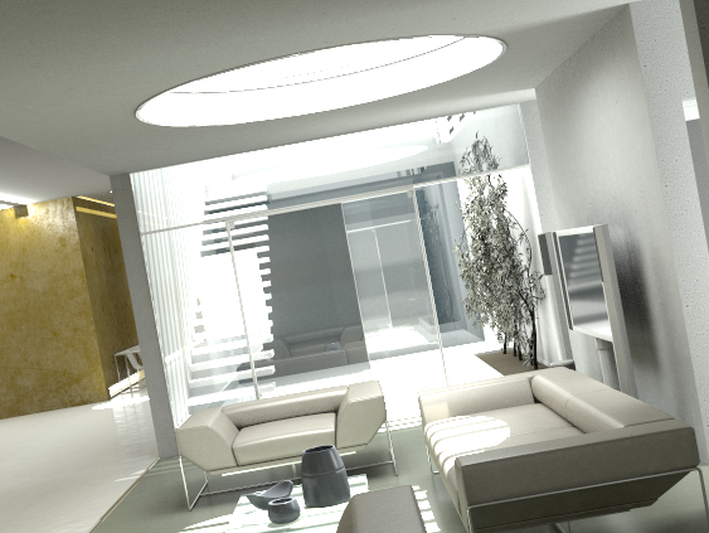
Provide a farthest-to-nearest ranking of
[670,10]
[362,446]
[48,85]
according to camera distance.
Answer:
[362,446]
[670,10]
[48,85]

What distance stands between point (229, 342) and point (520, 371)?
119 inches

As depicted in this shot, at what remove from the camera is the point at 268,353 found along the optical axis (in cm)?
1042

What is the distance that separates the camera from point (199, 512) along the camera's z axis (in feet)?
25.0

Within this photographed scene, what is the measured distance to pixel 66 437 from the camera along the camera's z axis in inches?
530

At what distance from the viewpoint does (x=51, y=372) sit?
17.6m

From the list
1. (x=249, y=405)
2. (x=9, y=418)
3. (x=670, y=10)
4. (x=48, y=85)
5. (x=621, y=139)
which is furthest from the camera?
(x=9, y=418)

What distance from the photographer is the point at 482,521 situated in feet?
16.1

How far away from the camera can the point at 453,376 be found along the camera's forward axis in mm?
12943

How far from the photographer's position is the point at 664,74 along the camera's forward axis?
6.50 m

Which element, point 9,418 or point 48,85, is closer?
point 48,85

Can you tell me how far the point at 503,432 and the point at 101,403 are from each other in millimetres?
12035

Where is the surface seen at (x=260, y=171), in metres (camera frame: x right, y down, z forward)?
(-0.89, -0.89, 10.46)

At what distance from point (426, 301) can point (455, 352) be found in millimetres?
5423

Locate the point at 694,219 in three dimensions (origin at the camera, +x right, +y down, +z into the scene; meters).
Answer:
(1.95, -0.27, 6.51)

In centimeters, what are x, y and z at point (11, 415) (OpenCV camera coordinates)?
(-545, 237, 1755)

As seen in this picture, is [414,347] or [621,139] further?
[414,347]

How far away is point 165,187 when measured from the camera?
1045 centimetres

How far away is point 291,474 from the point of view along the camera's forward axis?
8465 millimetres

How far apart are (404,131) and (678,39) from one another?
4201 mm

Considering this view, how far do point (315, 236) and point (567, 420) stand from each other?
449 centimetres

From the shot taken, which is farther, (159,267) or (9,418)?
(9,418)

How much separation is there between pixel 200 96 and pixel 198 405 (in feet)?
11.2
